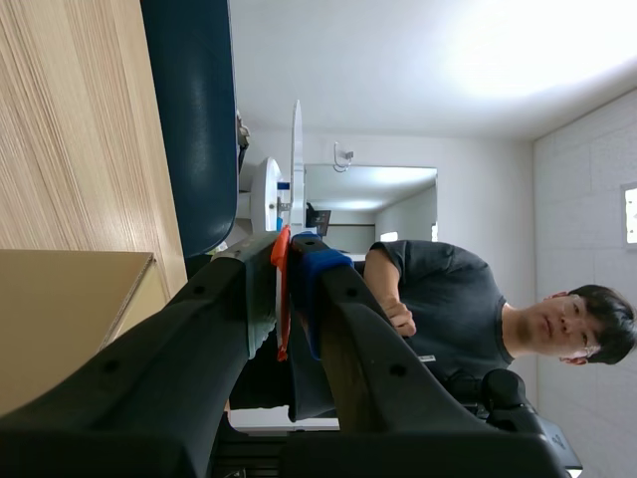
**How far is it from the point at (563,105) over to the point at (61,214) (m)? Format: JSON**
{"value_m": 2.40}

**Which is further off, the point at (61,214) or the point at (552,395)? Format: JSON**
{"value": "point at (552,395)"}

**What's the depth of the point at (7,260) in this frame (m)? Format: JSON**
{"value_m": 0.17}

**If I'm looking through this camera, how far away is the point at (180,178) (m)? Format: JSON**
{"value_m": 0.53}

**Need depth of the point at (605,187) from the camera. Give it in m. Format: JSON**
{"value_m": 2.00}

